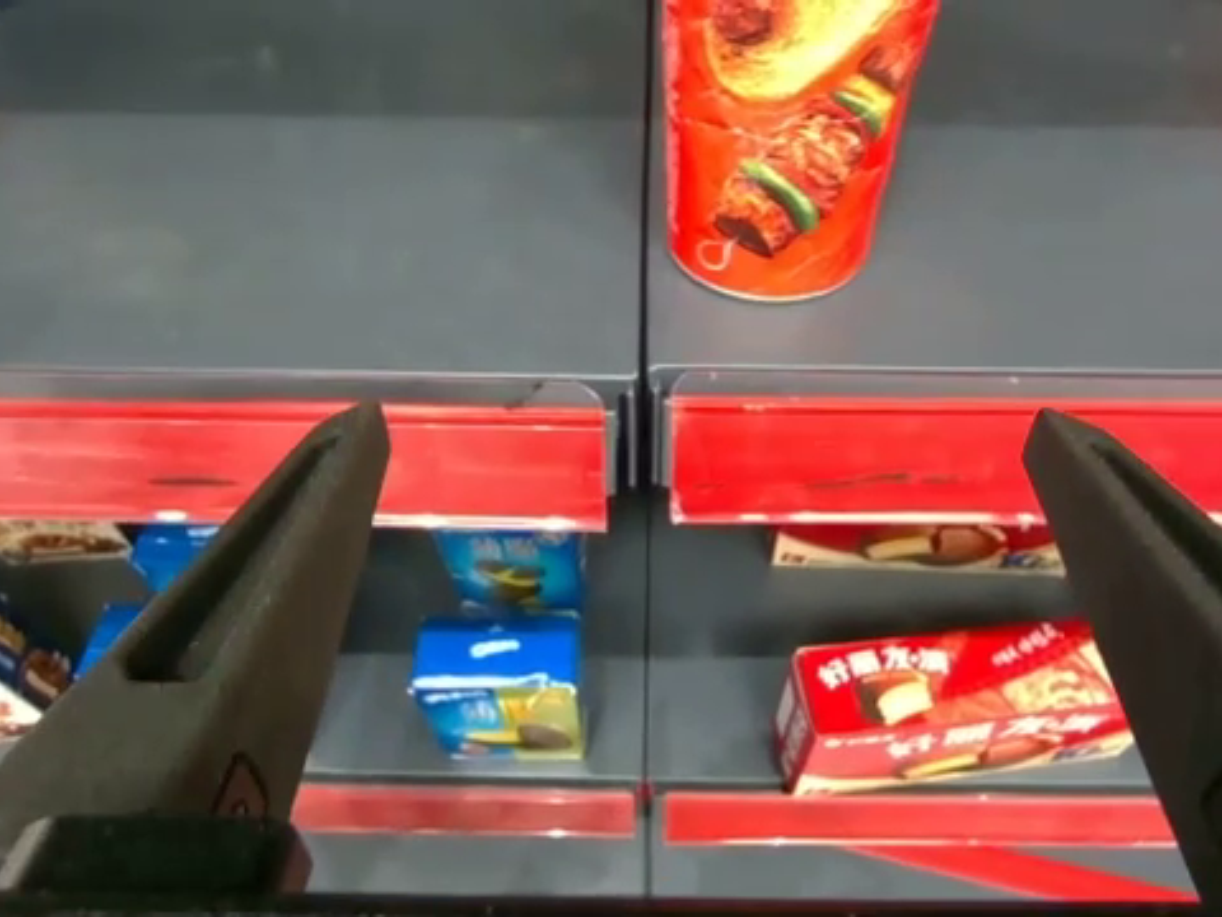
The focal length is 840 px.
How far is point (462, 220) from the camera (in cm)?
29.0
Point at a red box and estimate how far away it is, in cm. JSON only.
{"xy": [907, 709], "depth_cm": 48.7}
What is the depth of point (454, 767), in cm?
56.8
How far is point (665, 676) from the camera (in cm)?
60.9
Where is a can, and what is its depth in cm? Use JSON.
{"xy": [790, 72], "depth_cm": 20.5}
